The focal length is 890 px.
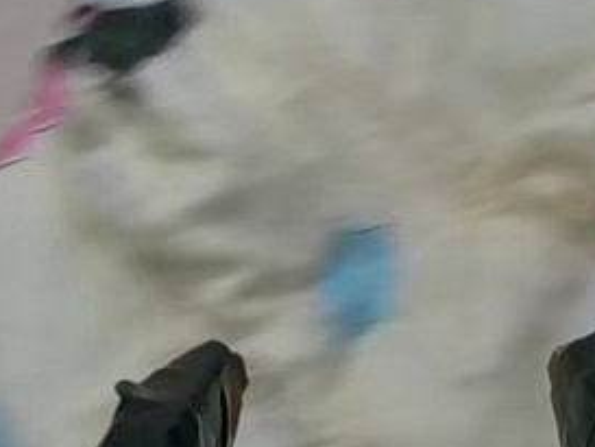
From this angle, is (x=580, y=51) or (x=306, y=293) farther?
(x=580, y=51)

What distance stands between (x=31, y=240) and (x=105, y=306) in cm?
6.2

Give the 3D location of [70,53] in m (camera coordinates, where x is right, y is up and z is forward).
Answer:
(-0.138, 0.104, 0.550)

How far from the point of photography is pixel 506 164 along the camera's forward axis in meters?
0.548

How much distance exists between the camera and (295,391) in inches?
16.93

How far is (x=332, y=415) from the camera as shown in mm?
425

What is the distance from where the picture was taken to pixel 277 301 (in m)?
0.447

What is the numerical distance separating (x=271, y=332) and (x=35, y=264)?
0.131m

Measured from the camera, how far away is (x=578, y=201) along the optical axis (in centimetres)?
52.2

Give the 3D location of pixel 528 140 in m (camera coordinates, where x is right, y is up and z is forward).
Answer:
(0.141, 0.050, 0.540)

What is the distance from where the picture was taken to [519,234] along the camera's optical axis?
52.7 centimetres

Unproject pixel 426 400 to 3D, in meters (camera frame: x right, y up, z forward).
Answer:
(0.063, -0.086, 0.424)

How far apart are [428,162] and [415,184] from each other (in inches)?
0.74

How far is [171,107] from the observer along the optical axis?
18.19 inches

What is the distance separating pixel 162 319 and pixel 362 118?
0.179 metres

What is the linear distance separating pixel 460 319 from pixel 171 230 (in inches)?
6.19

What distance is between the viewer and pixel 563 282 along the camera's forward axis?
50.4 centimetres

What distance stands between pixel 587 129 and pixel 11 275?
1.089 ft

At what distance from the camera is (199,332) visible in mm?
448
